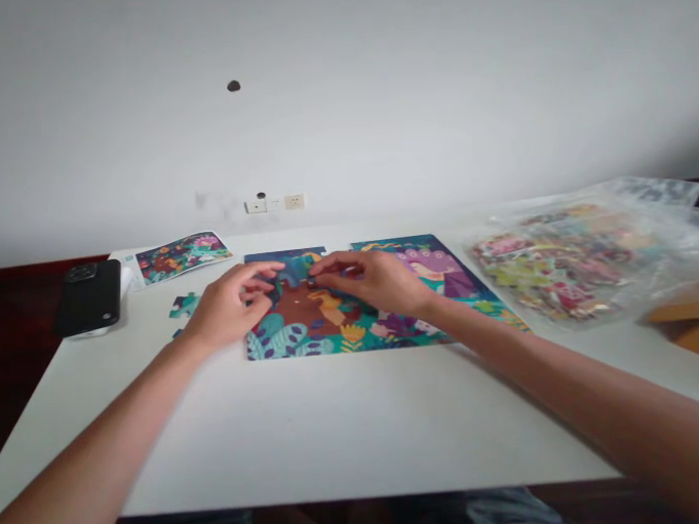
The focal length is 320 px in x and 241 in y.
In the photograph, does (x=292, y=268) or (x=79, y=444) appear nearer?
(x=79, y=444)

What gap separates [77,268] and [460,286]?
1.830ft

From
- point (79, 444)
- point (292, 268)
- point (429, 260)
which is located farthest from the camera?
point (429, 260)

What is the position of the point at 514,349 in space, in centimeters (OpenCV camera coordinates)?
(13.3, 9.8, 33.7)

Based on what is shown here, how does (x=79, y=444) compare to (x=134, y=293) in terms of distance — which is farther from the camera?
(x=134, y=293)

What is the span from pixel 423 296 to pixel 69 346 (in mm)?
445

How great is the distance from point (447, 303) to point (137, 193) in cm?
153.4

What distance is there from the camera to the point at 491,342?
0.347 metres

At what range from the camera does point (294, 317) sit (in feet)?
1.348

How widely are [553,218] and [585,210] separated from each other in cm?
3.5

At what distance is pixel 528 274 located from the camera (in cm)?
47.1

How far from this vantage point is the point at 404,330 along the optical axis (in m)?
0.411

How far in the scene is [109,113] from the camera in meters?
1.032

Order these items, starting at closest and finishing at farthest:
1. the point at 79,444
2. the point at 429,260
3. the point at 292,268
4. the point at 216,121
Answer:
the point at 79,444, the point at 292,268, the point at 429,260, the point at 216,121

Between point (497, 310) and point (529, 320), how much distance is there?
0.101 ft

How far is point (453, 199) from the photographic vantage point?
1624 mm

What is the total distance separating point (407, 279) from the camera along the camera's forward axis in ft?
1.231

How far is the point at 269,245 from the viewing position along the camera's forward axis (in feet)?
5.023

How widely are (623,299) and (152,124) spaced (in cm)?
144.9

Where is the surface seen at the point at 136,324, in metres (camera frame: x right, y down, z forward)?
(-0.287, 0.116, 0.380)

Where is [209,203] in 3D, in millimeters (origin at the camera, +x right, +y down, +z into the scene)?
(-629, -348, 1318)

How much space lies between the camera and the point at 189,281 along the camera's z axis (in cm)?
45.1
